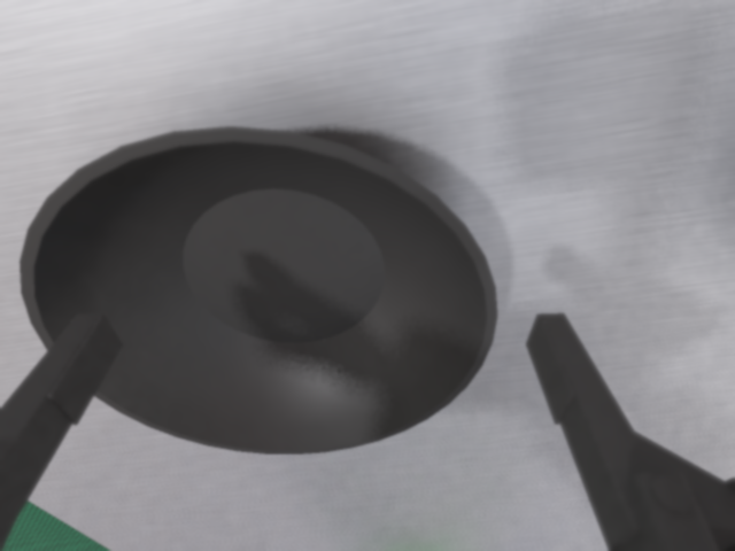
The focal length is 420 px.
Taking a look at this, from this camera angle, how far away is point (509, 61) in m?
0.11

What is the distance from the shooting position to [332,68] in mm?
106

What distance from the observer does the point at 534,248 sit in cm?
14.6

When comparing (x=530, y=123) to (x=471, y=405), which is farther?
(x=471, y=405)

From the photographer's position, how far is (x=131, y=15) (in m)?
0.10

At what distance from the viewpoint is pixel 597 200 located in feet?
0.44

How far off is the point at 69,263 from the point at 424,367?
112 millimetres

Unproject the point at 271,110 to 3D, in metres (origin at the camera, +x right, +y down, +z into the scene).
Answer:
(-0.026, -0.044, 0.112)

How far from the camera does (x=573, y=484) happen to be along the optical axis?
0.894ft

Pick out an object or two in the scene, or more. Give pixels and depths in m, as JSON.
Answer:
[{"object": "bowl", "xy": [263, 288], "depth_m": 0.148}]

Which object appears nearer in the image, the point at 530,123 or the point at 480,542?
the point at 530,123

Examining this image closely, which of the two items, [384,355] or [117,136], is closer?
[117,136]

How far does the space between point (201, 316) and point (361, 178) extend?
8.6 centimetres

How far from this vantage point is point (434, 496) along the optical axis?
0.28 meters

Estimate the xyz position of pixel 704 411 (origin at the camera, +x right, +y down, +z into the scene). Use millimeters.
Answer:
(178, 72, 220)

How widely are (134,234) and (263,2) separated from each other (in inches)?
2.80

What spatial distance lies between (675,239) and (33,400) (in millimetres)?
184

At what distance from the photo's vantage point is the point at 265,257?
0.14 metres
